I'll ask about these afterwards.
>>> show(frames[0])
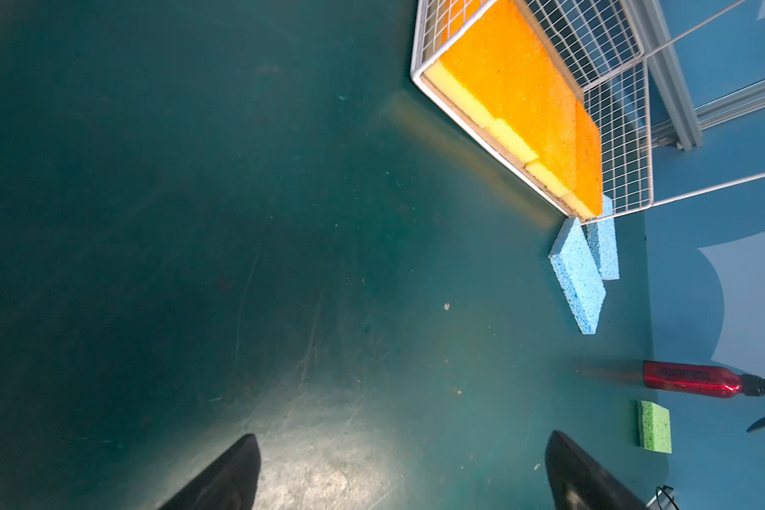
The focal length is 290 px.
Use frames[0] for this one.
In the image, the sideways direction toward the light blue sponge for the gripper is right.
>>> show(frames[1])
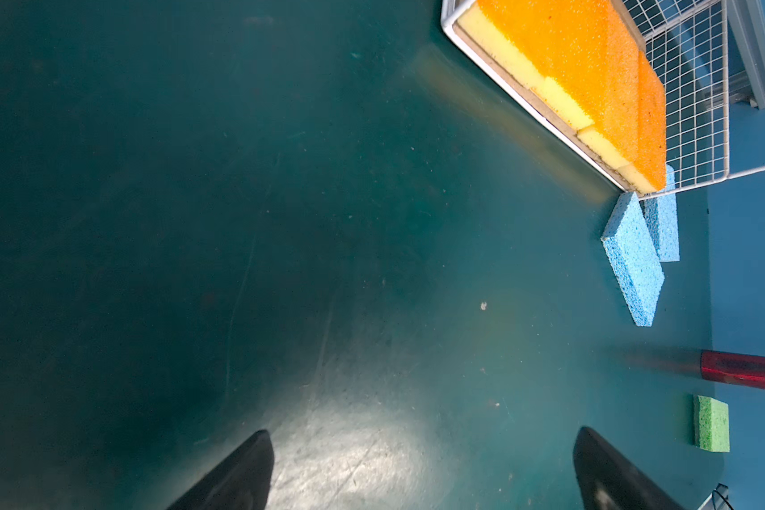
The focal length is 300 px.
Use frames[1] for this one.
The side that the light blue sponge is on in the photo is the right.
